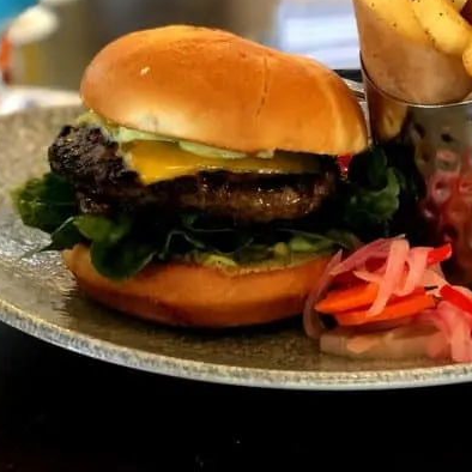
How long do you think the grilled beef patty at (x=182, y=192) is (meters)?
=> ~0.100 meters
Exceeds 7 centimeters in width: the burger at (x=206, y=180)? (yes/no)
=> Yes
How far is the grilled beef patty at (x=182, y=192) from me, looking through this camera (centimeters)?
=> ~62.3 centimeters
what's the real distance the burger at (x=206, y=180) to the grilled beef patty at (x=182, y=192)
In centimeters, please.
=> ~1.0 centimeters
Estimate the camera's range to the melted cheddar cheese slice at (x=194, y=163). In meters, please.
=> ~0.624 meters
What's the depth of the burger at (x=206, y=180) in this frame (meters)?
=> ~0.626 meters
